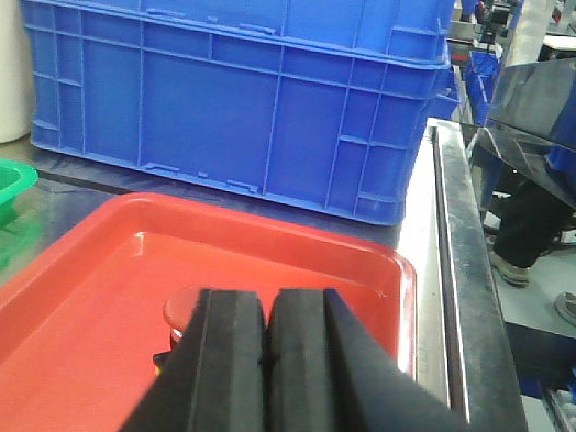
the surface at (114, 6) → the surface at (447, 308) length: 39.8 cm
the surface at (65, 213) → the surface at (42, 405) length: 22.1 cm
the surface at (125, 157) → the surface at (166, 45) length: 13.3 cm
